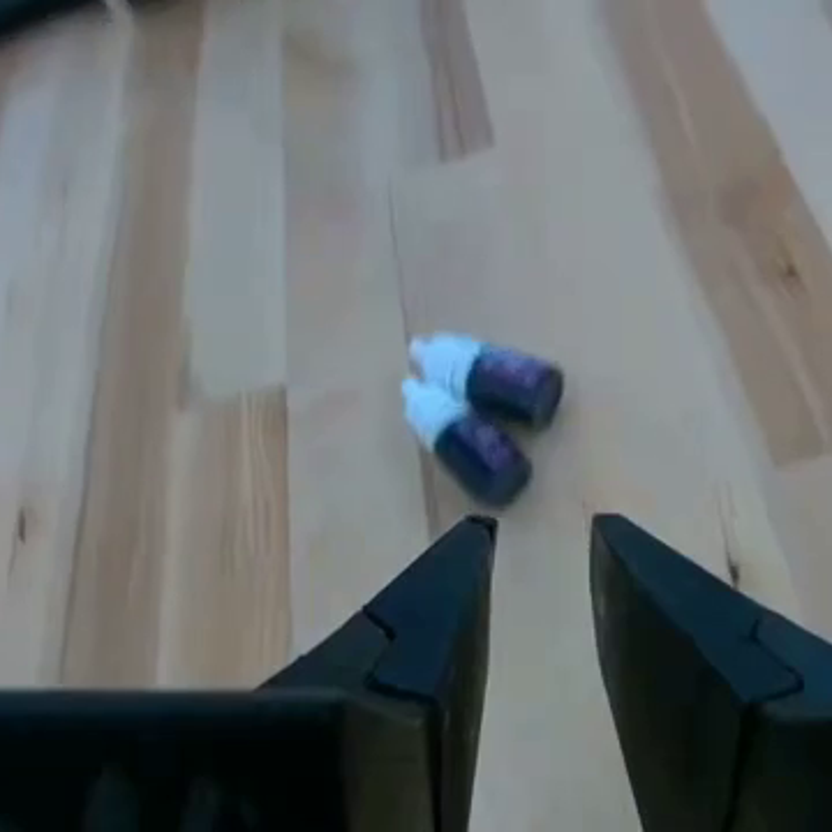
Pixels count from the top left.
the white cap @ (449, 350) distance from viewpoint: 223 millimetres.
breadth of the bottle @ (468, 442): 16 millimetres.
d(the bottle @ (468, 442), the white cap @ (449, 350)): 32 millimetres.
